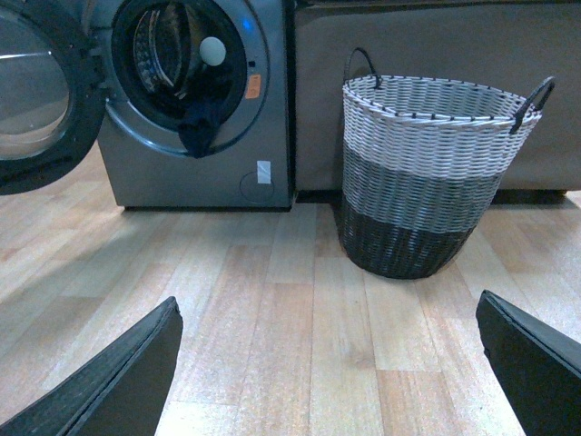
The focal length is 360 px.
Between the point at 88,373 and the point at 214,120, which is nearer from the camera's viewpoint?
the point at 88,373

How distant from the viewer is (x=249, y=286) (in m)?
0.934

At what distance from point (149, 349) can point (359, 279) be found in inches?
35.08

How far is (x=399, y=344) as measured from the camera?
2.500ft

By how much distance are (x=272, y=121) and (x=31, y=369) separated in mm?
828

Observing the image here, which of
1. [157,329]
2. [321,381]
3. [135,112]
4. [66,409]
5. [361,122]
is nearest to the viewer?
[66,409]

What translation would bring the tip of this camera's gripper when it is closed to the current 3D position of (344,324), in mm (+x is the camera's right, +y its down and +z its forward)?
(114, 209, 717)

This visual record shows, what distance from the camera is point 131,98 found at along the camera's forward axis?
40.28 inches

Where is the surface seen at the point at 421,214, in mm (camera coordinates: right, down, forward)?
(289, -17, 799)

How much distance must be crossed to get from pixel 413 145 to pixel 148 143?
0.790 m

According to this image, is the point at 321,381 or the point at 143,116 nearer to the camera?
the point at 321,381

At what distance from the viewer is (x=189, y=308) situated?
34.18 inches

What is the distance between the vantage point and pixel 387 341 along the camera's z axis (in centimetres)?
77.3

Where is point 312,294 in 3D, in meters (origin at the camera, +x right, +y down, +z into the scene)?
(0.055, 0.181, 0.906)

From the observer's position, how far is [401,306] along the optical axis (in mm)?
864

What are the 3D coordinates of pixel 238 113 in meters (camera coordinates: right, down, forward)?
(-0.153, -0.315, 1.050)

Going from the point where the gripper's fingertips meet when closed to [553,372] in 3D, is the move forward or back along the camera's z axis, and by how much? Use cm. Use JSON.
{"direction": "back", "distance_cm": 2.5}

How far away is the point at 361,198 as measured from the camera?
0.876 m

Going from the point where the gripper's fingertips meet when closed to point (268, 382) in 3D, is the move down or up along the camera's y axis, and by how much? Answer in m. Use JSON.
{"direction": "down", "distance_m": 0.284}

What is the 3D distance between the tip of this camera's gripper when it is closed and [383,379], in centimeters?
67.2

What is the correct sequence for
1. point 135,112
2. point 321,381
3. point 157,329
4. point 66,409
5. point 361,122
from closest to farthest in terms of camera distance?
point 66,409, point 157,329, point 321,381, point 361,122, point 135,112

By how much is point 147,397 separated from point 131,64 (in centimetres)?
110.0

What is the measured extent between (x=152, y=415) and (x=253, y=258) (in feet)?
3.135

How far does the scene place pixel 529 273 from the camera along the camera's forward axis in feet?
3.125

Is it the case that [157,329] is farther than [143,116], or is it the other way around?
[143,116]

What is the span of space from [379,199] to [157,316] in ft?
2.600

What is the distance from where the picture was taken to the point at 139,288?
93.5cm
